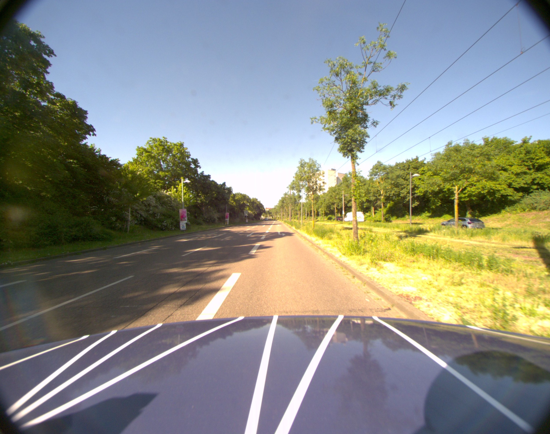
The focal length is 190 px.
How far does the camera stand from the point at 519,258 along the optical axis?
6475mm

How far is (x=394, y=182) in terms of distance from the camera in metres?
24.7

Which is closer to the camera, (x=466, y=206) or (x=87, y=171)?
(x=87, y=171)

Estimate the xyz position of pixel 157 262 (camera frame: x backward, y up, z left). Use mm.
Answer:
(-8002, -1788, 4918)

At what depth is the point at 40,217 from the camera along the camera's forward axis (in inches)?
452

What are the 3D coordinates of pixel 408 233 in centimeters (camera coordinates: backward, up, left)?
(-1509, -113, -1036)

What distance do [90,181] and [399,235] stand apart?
26.3 m

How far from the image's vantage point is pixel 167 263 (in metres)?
7.66

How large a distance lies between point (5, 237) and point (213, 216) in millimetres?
35061

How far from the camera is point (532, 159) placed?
23.7 metres

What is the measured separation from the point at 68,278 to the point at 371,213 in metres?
57.8

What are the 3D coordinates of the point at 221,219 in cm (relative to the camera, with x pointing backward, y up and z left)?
(-5043, -17, 1433)

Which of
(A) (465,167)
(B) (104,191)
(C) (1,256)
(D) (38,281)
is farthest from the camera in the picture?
(B) (104,191)

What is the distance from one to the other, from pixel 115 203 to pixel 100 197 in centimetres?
120

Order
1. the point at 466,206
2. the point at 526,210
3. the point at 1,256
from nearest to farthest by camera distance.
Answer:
the point at 1,256 < the point at 526,210 < the point at 466,206

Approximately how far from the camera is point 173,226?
23977mm

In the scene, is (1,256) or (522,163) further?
(522,163)

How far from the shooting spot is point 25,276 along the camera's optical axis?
6.52 metres

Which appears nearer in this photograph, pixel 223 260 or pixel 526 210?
pixel 223 260

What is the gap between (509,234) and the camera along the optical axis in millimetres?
10775

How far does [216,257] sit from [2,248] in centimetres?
1060

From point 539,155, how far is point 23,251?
47914 millimetres

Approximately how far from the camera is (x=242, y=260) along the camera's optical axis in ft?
25.3
